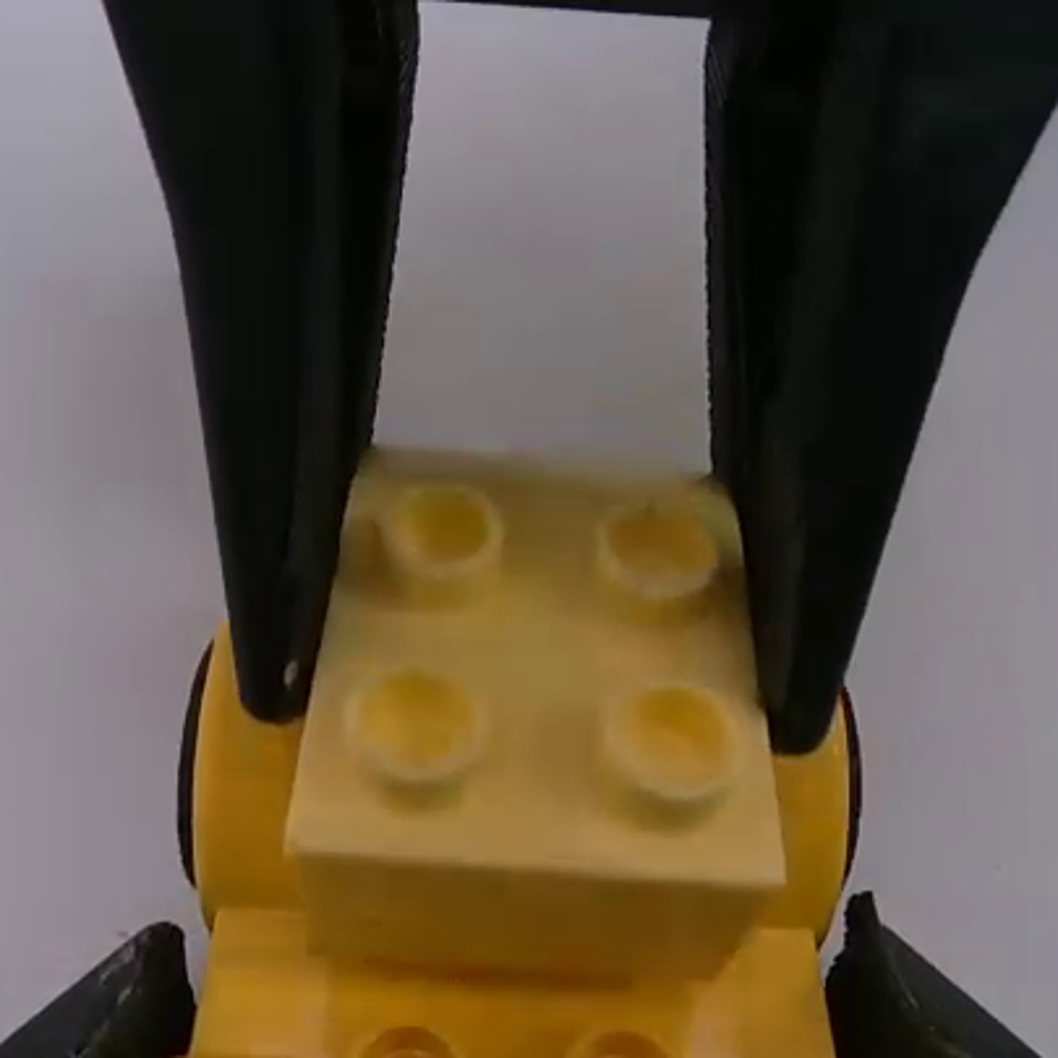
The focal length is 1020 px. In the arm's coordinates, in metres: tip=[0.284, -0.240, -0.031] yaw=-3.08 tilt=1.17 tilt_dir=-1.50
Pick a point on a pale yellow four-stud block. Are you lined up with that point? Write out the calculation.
Pale yellow four-stud block: at (531, 670)
Spot straight below the gripper: (492, 988)
Offset right in the picture ≈ 0.005 m
Offset up in the picture ≈ 0.012 m
Picture right, in the arm's axes = (cos(yaw), sin(yaw)) = (cos(-3.08), sin(-3.08)) = (-0.998, -0.062)
Picture up, in the arm's axes = (-sin(yaw), cos(yaw)) = (0.062, -0.998)
Move = offset right * picture right + offset up * picture up = 0.005 * (-0.998, -0.062) + 0.012 * (0.062, -0.998) = (-0.004, -0.012) m
Target = tip + move = (0.284, -0.240) + (-0.004, -0.012) = (0.280, -0.252) m
Length of the move = sqrt((-0.004)^2 + (-0.012)^2) = 0.013 m
Lined up (within 0.02 m)? 0.013 < 0.02, so yes
